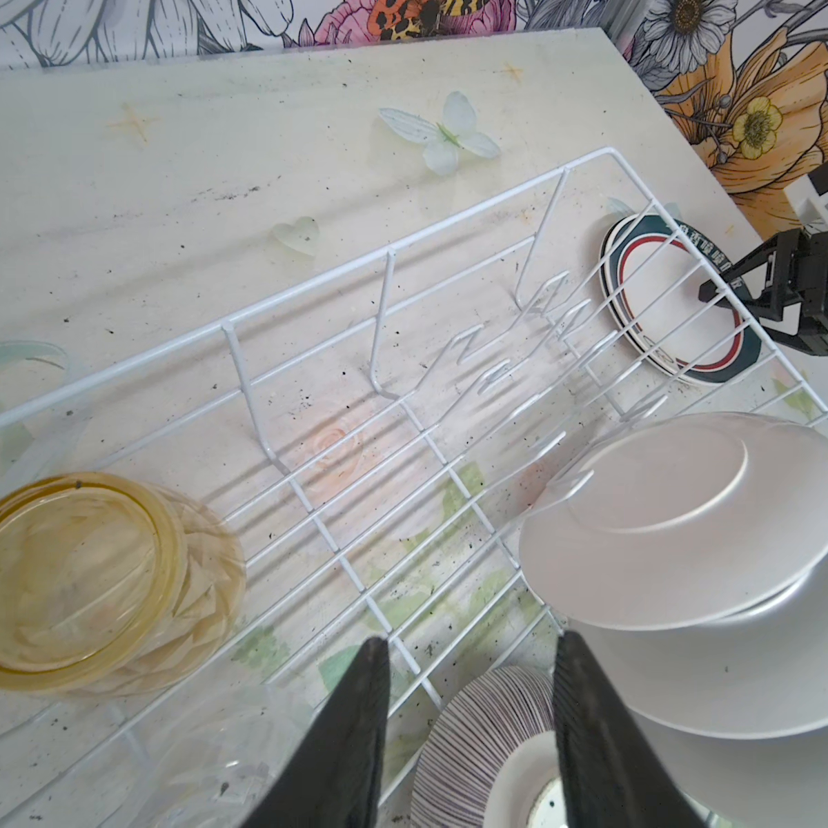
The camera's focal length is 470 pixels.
Input: For the part of the white plate located at x=709, y=510 to be deleted by the crop, which half of the frame should be trimmed off, right or left?
Output: right
Input: Where would you grab the white plate located at x=709, y=510, its right or left side, to pull it in toward the middle of the image?
Output: left
